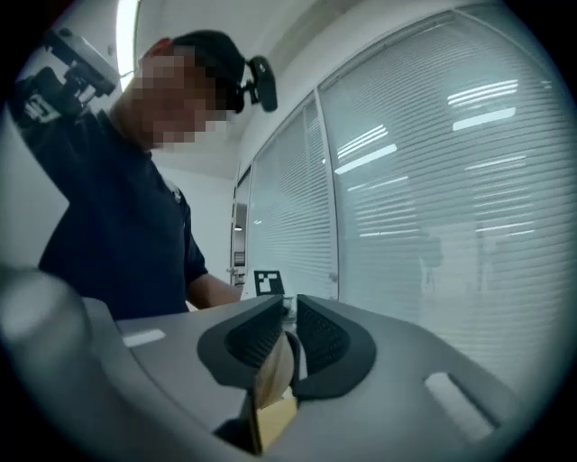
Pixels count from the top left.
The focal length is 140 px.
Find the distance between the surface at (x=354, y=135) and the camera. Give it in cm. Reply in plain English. Relative to the camera, the surface at (x=354, y=135) sits at a depth of 55.4cm.
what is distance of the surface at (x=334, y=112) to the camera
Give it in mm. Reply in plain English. The range from the camera to the surface at (x=334, y=112) is 677mm.
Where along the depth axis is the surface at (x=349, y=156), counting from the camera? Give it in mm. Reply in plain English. The distance between the lens and the surface at (x=349, y=156) is 574mm.
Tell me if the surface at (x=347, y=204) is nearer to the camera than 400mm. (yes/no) no
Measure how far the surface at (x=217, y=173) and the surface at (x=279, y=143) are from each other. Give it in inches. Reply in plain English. Measured point to point, the surface at (x=217, y=173) and the surface at (x=279, y=143) are 65.8in apart.
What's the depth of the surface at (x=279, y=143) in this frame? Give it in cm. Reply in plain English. From where the picture was taken, the surface at (x=279, y=143) is about 127.9cm away.
